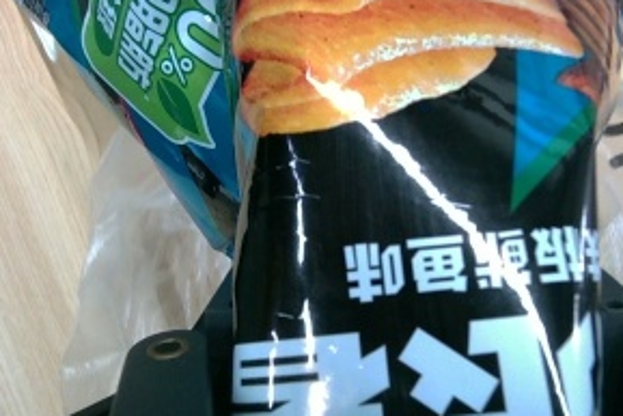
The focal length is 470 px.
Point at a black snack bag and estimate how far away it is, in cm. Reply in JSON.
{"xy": [414, 356], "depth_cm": 6.1}
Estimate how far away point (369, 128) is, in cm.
6.4
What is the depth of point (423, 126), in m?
0.06
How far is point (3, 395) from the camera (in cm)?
19.5
